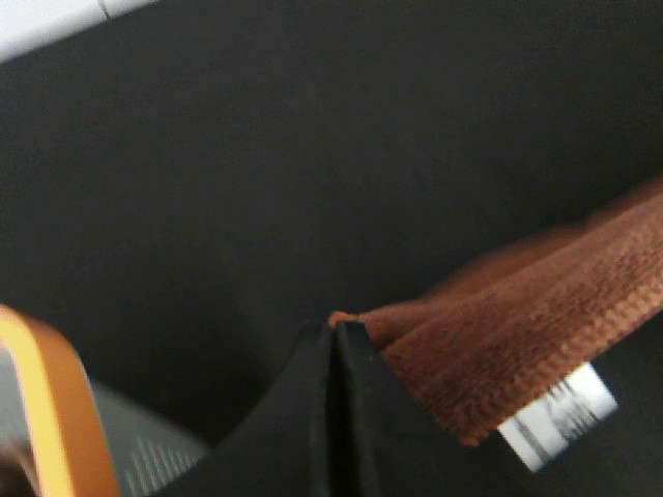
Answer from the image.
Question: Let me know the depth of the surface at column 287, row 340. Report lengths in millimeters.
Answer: 376

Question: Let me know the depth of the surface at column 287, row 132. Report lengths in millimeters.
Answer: 503

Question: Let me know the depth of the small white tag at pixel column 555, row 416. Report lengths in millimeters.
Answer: 306

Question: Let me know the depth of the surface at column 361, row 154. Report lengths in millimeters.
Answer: 463

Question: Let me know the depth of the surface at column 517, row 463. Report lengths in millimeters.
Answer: 297

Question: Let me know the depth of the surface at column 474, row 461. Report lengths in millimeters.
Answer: 67

